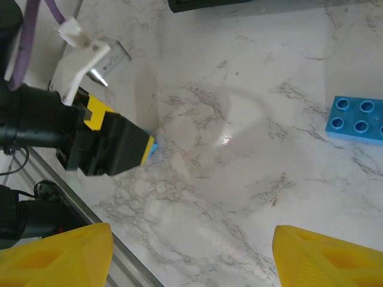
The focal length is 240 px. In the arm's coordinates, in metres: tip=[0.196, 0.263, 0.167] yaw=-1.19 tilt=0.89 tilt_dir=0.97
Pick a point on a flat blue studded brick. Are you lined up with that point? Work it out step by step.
Flat blue studded brick: pixel (357, 119)
Going straight down, the gripper lands at: (289, 222)
Offset right in the image ~ 0.064 m
Offset up in the image ~ 0.078 m
Image right, in the arm's axes = (cos(yaw), sin(yaw)) = (cos(-1.19), sin(-1.19)) = (0.372, -0.928)
Image up, in the arm's axes = (-sin(yaw), cos(yaw)) = (0.928, 0.372)
Move = offset right * image right + offset up * image up = 0.064 * (0.372, -0.928) + 0.078 * (0.928, 0.372) = (0.096, -0.030) m
Goal = tip + move = (0.196, 0.263) + (0.096, -0.030) = (0.292, 0.233) m
Length of the move = sqrt(0.096**2 + (-0.030)**2) = 0.101 m
Lined up (within 0.02 m)? 0.101 >= 0.02, so no
